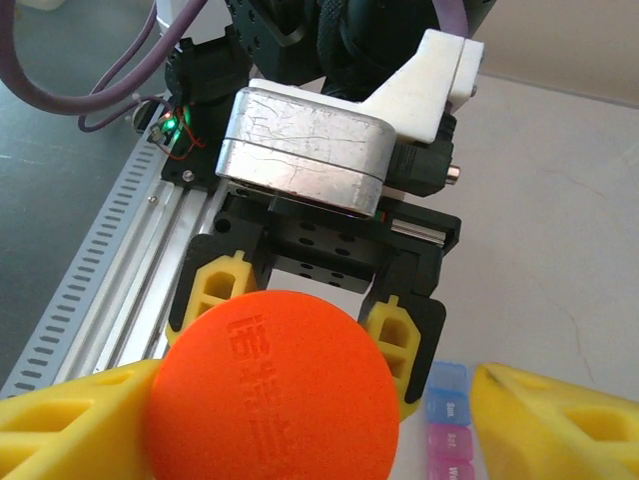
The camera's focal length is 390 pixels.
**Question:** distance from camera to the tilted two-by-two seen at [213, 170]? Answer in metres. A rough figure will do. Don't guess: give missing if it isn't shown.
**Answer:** missing

**Question:** Locate the cap with one point. Don't guess: give missing if it isn't shown.
**Answer:** [273, 395]

**Question:** Do you think the spot at [20, 350] or the spot at [588, 404] is closer to the camera?
**Answer:** The spot at [588, 404]

